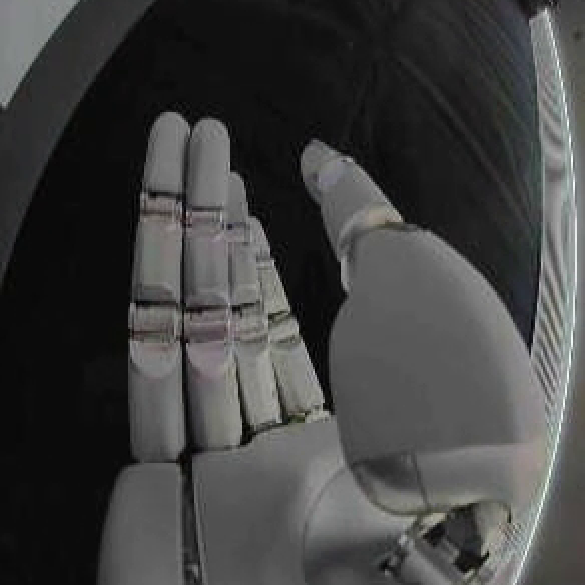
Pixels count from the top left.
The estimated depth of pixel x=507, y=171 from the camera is 44.1 inches.
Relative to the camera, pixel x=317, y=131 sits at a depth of 28.8 inches.
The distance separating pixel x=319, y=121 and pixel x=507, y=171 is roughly 46.4 inches.
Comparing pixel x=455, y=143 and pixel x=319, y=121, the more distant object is pixel x=455, y=143.
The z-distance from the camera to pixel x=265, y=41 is 26.0 inches.
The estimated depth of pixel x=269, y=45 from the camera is 26.1 inches.
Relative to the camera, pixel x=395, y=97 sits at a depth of 32.8 inches.
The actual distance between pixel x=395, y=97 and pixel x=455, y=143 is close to 14.0 inches.
